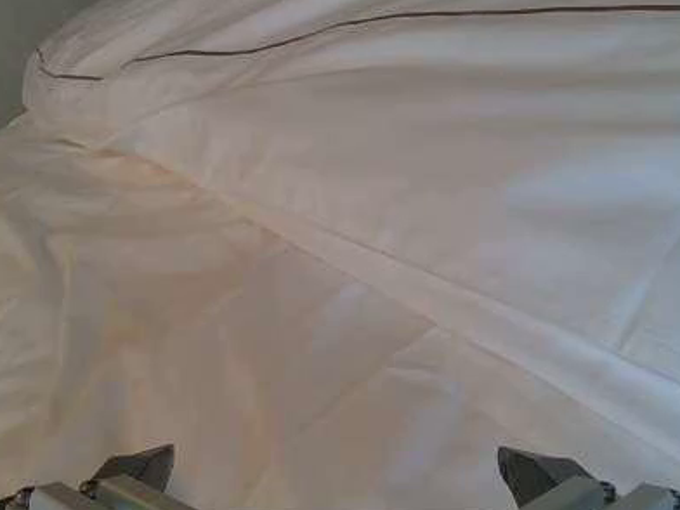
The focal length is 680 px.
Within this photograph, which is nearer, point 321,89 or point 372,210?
point 372,210

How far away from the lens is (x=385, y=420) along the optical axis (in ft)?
1.058

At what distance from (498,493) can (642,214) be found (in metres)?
0.136

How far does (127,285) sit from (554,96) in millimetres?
367

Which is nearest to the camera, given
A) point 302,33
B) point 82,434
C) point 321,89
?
point 82,434

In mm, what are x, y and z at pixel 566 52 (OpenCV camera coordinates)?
(122, -109, 383)

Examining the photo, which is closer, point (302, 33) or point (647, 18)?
point (647, 18)

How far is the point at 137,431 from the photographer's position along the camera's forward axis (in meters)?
0.392

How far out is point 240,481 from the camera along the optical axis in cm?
32.9

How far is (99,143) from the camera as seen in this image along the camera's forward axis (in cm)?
89.3

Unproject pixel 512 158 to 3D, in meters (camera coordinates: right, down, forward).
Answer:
(0.087, -0.048, 0.353)

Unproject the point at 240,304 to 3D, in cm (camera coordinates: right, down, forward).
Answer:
(-6.7, 3.3, 44.7)

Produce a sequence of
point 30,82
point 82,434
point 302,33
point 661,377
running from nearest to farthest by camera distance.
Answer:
point 661,377 < point 82,434 < point 302,33 < point 30,82

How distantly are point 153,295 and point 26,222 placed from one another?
0.308m

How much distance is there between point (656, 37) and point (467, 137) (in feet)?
0.343

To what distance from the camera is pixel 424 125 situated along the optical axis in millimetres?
399

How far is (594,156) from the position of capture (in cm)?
33.1

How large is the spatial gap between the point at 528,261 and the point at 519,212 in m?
0.027

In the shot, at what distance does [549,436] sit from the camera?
28.4 cm

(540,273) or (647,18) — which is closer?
(540,273)

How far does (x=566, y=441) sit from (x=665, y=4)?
0.242 m

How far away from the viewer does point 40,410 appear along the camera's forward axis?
18.27 inches

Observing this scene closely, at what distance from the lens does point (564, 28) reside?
39.7 centimetres
